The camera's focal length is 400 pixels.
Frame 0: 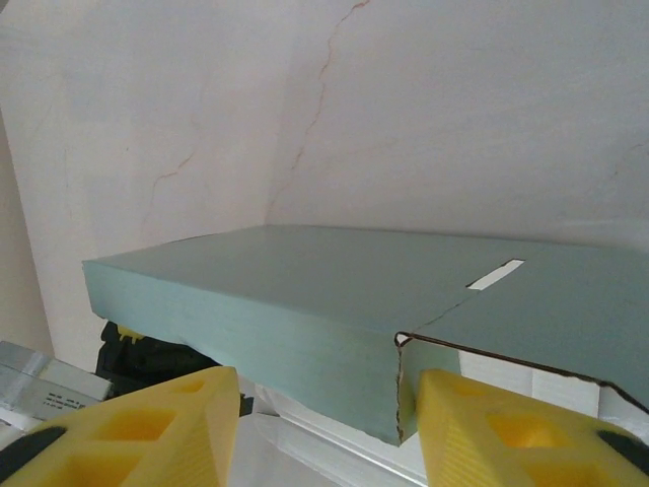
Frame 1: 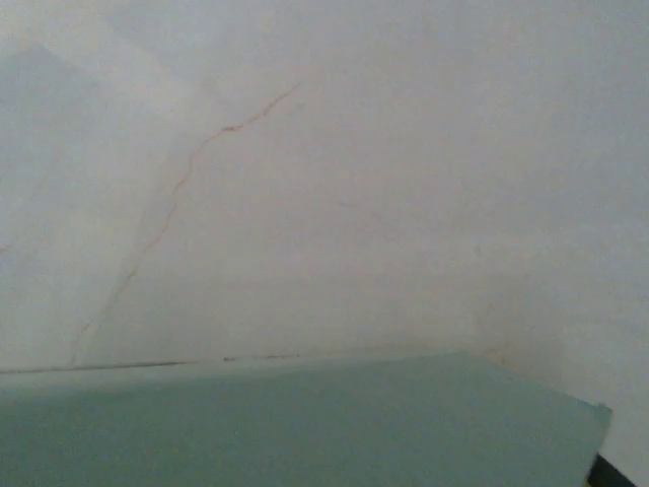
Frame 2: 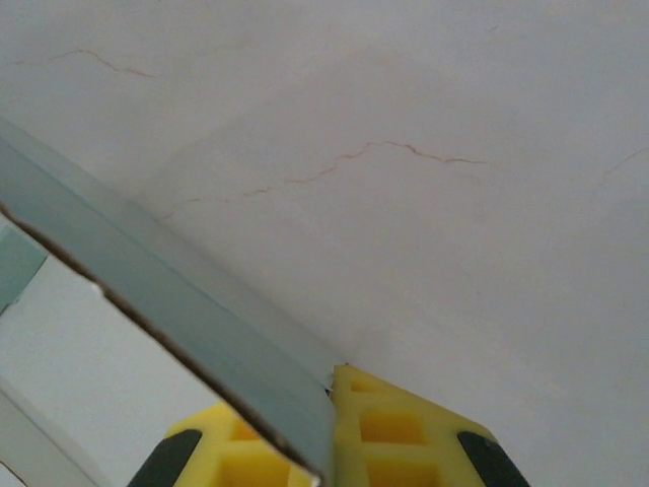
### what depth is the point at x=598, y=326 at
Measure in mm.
Roughly 212 mm

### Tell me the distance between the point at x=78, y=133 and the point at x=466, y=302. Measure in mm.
Roughly 282 mm

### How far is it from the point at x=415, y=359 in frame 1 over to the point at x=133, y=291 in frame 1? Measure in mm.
Roughly 156 mm

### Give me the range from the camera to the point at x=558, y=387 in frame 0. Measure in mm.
Roughly 197 mm

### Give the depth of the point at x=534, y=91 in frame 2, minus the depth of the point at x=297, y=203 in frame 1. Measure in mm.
67 mm

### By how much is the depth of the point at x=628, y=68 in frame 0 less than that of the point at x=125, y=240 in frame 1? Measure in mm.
64 mm

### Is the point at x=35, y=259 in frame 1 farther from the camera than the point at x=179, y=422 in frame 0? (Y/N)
Y

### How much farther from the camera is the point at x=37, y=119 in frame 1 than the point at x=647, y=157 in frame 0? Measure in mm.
124 mm

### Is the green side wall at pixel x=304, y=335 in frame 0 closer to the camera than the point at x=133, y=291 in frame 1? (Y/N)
Y

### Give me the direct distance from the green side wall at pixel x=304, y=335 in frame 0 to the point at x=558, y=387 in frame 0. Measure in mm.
Roughly 159 mm

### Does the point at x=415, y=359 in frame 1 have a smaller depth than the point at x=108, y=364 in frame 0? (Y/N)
Y

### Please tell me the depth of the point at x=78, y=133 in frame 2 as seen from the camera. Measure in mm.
Roughly 279 mm

